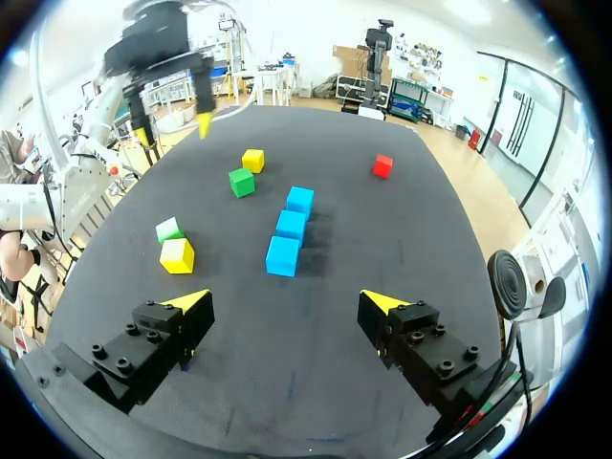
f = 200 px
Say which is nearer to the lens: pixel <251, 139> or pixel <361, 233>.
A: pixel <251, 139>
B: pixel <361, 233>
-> B
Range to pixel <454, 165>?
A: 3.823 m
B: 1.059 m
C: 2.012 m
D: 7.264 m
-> C
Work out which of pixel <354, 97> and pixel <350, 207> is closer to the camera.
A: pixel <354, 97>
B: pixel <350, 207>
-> B
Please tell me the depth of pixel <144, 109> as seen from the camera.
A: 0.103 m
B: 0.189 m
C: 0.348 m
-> B
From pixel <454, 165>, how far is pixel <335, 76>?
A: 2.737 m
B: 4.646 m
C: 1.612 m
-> A
